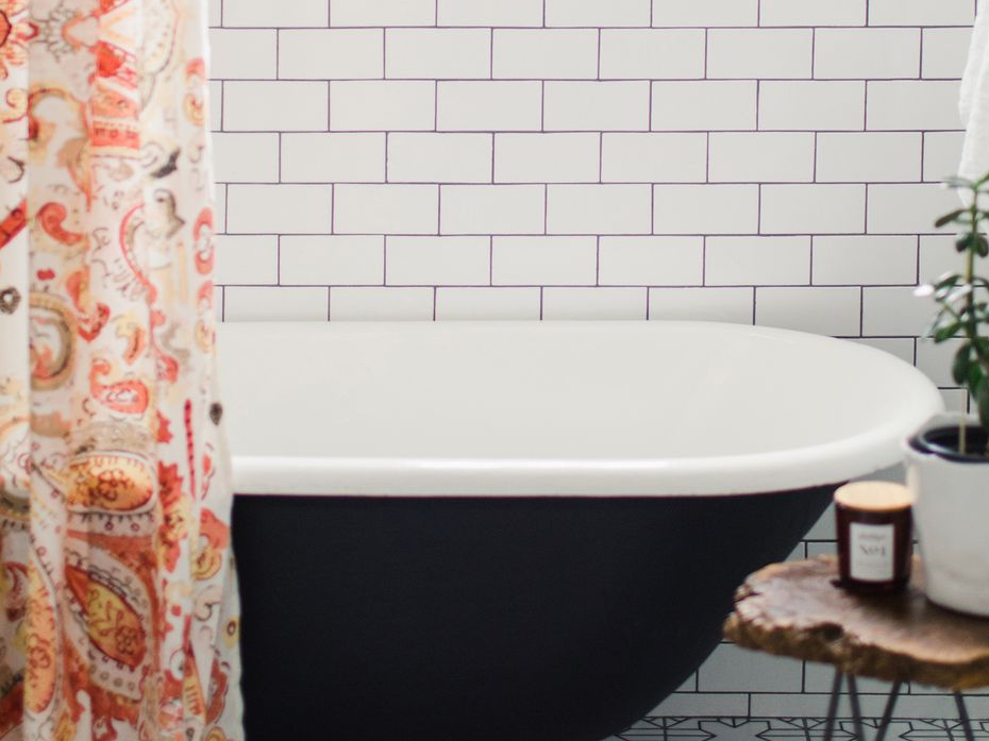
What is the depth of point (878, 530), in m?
1.806
